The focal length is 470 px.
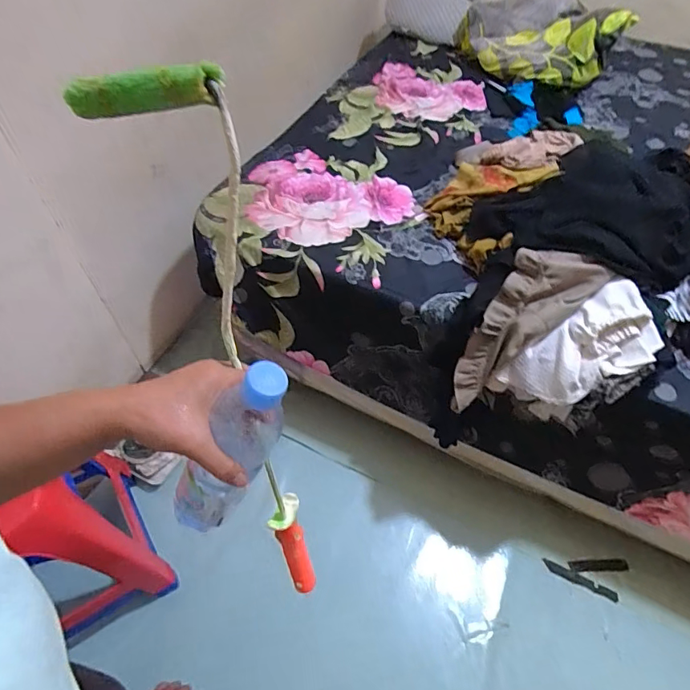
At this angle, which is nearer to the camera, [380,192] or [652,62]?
[380,192]

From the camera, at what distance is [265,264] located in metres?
1.053

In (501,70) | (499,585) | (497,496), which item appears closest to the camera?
(499,585)

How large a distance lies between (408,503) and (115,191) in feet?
3.635

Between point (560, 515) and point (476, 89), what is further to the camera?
point (476, 89)

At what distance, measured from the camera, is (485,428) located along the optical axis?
42.24 inches

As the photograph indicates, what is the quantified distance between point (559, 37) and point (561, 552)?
1.422 meters

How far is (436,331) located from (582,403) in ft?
0.967

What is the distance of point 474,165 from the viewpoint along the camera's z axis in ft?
3.531

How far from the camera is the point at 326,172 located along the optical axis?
3.792 feet

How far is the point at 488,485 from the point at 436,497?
0.152 metres

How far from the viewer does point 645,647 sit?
3.548 ft

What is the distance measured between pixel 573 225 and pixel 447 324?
28.4cm

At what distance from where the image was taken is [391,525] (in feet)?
4.054

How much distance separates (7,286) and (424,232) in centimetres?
86.8

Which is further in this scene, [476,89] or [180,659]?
[476,89]

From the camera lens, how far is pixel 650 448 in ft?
2.985

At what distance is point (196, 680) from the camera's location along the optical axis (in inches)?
40.01

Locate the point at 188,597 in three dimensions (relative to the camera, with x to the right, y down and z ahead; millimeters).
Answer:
(-373, 603, 1126)

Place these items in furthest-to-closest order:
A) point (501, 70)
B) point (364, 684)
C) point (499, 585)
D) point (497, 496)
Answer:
point (501, 70) > point (497, 496) > point (499, 585) > point (364, 684)

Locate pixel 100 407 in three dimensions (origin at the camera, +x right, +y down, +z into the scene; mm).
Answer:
(-183, 47, 353)

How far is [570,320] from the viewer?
0.828 m

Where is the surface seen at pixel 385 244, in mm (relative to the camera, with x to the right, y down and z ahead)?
(89, -222, 1040)
